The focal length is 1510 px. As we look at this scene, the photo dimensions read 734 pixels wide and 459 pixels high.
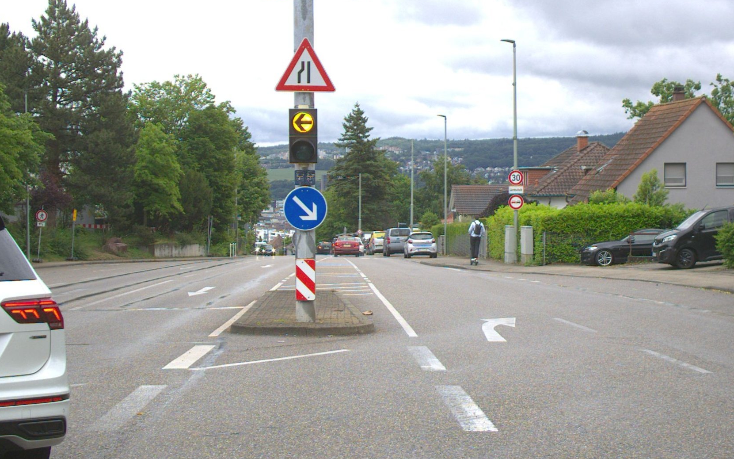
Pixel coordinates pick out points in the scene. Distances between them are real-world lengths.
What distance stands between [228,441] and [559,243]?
47010mm

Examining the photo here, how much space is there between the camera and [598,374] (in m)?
14.9

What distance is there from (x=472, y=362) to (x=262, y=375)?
9.26 feet

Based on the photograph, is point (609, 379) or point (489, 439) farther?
point (609, 379)

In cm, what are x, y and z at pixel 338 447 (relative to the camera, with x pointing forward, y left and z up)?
(1002, 19, -143)

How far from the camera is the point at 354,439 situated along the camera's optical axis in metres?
10.4

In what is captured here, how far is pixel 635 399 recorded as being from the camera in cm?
1291

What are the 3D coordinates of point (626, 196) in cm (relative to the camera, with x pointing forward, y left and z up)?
(6032, -1035, 131)

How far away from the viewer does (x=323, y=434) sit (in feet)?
34.7

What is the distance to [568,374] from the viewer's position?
48.3ft

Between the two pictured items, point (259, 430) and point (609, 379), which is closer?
point (259, 430)

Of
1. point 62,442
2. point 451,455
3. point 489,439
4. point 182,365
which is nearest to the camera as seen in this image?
point 62,442

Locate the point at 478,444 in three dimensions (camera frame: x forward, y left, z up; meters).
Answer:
(10.20, -0.75, -1.44)

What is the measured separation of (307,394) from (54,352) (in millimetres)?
5728

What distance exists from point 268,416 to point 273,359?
4546 mm

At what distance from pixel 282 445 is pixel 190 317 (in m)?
13.7

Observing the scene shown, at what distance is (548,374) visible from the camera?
1483 cm

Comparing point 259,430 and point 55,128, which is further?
point 55,128

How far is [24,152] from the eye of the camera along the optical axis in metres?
68.6

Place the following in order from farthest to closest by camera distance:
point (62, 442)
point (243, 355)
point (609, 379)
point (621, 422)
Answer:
point (243, 355)
point (609, 379)
point (621, 422)
point (62, 442)

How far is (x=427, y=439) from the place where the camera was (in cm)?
1034

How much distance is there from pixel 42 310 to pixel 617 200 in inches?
2001

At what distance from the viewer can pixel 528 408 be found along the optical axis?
12.1 metres
